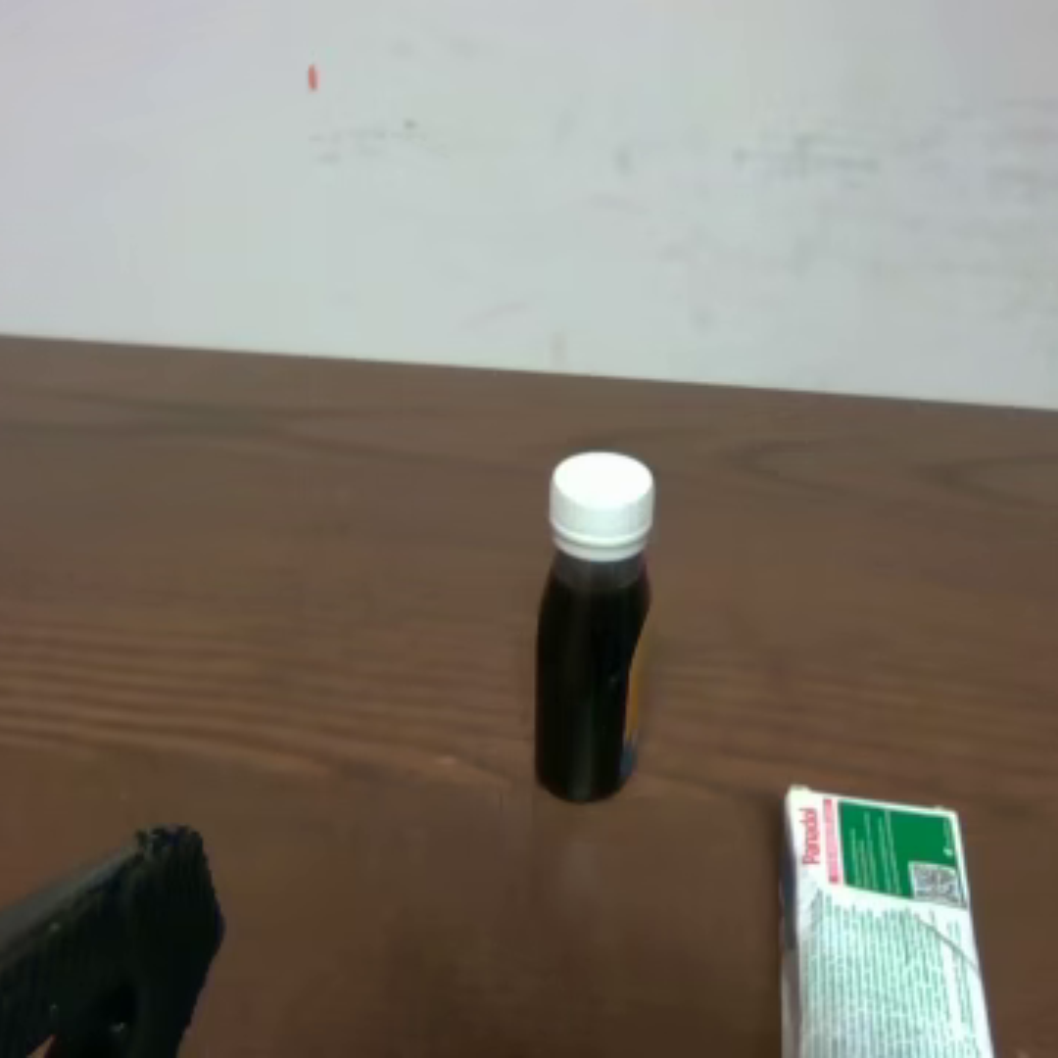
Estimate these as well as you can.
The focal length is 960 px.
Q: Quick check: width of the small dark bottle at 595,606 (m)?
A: 0.031m
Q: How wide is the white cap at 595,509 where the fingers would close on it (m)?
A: 0.028m
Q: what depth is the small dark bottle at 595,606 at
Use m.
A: 0.280m
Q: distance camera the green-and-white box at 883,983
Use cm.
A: 23.3cm
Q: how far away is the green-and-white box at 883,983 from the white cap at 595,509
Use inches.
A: 5.6in
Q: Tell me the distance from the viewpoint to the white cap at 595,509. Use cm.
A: 26.7cm
